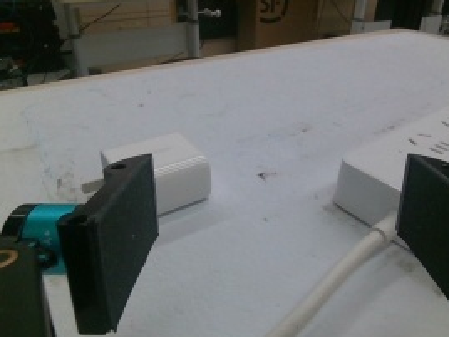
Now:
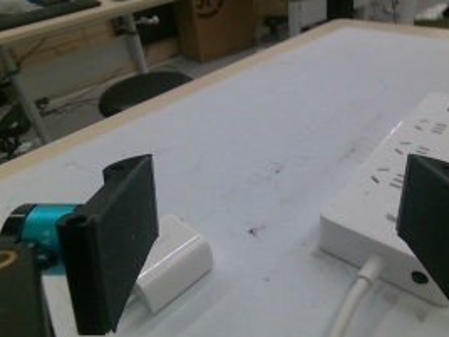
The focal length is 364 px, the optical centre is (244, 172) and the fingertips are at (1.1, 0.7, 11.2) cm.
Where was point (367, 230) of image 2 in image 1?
[393, 181]
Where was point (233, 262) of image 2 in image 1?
[233, 197]
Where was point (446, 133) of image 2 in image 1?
out of view
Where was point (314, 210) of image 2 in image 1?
[335, 168]
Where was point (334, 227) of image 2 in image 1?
[355, 174]
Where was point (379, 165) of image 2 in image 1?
[420, 131]
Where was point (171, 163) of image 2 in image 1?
[195, 105]
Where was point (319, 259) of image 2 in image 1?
[329, 212]
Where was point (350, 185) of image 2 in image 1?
[384, 141]
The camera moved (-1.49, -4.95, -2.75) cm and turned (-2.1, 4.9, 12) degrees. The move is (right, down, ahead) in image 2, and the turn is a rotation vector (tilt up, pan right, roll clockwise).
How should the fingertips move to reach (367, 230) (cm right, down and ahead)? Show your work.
Match in image 1: (393, 181)
Lens distortion: small
Without the rotation = (393, 181) rotated by (2.1, -4.9, -12) degrees = (355, 141)
Parallax in y = 141 − 230 = -89 px
Pixels from centre = 141 − 172 = -31 px
Depth = (focal length × move down − pixels from centre × move ahead) ÷ parallax = (364 × (-4.95) − (-31) × (-2.75)) ÷ (-89) = (-1801.8 − 85.25) ÷ (-89) = -1887.05 ÷ (-89) = 21.2 cm
Right of the camera = (x − centre x) × depth ÷ focal length = (367 − 244) × 21.2 ÷ 364 = 7.2 cm
Down from the camera = (y − centre y) × depth ÷ focal length = (230 − 172) × 21.2 ÷ 364 = 3.4 cm
Offset = (right, down, depth) − fingertips = (7.2, 3.4, 21.2) − (1.1, 0.7, 11.2) = (6.1, 2.7, 10.0) cm
Would closing now pinch that exact spot? no
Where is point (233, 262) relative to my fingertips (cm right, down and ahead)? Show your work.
Match in image 1: (233, 197)
Lens distortion: small
Without the rotation = (233, 197) rotated by (2.1, -4.9, -12) degrees = (206, 189)
Parallax in y = 189 − 262 = -73 px
Pixels from centre = 189 − 172 = 17 px
Depth = (focal length × move down − pixels from centre × move ahead) ÷ parallax = (364 × (-4.95) − 17 × (-2.75)) ÷ (-73) = (-1801.8 − (-46.75)) ÷ (-73) = -1755.05 ÷ (-73) = 24.0 cm
Right of the camera = (x − centre x) × depth ÷ focal length = (233 − 244) × 24.0 ÷ 364 = -0.7 cm
Down from the camera = (y − centre y) × depth ÷ focal length = (262 − 172) × 24.0 ÷ 364 = 5.9 cm
Offset = (right, down, depth) − fingertips = (-0.7, 5.9, 24.0) − (1.1, 0.7, 11.2) = (-1.8, 5.2, 12.8) cm
Would closing now pinch that exact spot? no
